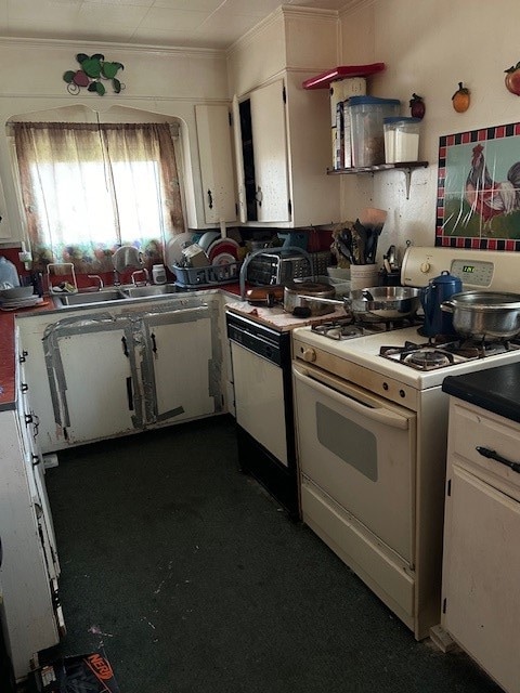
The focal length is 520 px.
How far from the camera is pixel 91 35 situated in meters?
2.95

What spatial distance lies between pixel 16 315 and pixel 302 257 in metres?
1.60

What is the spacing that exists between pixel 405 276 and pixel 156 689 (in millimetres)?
1820

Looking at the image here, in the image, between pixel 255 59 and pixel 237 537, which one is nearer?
pixel 237 537

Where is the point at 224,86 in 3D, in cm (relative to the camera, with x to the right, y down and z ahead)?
(-23, -173, 347)

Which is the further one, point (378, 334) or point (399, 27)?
point (399, 27)

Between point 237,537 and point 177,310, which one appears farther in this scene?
point 177,310

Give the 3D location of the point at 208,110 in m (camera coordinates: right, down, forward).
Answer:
(-0.34, -1.56, 3.45)

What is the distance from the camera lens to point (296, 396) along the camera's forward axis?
2160mm

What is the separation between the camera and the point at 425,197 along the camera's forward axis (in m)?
2.39

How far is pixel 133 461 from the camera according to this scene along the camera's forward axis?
304cm

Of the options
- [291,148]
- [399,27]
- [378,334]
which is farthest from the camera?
[291,148]

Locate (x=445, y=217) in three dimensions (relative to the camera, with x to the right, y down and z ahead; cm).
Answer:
(81, -56, 228)

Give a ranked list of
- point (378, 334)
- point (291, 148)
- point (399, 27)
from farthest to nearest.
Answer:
point (291, 148)
point (399, 27)
point (378, 334)

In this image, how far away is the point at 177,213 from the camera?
3.74 metres

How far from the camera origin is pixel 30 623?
5.41ft

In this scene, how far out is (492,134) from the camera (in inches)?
79.0

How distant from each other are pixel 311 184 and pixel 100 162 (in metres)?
1.48

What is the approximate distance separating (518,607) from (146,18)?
305 cm

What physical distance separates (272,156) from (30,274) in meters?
1.67

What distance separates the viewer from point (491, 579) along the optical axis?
1356 mm

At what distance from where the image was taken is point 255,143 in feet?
10.6

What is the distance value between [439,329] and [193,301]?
1774 millimetres
